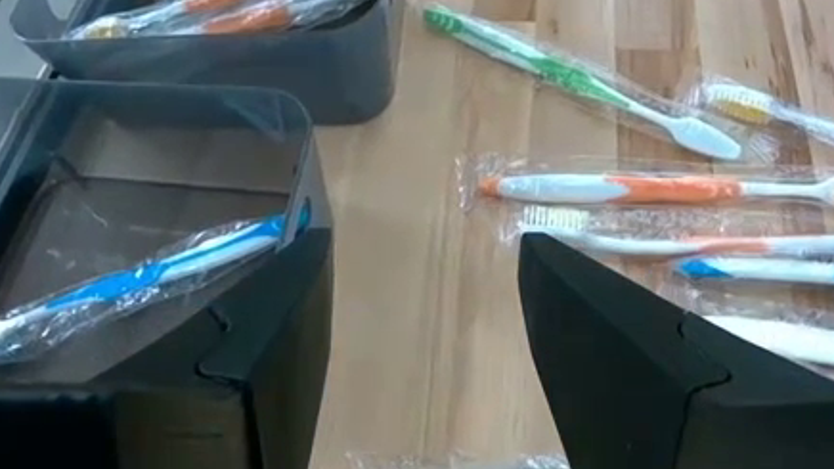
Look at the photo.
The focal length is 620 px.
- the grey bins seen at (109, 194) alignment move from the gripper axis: 16.7 centimeters to the left and 8.4 centimeters down
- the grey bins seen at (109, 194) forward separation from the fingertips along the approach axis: 23.0 centimeters
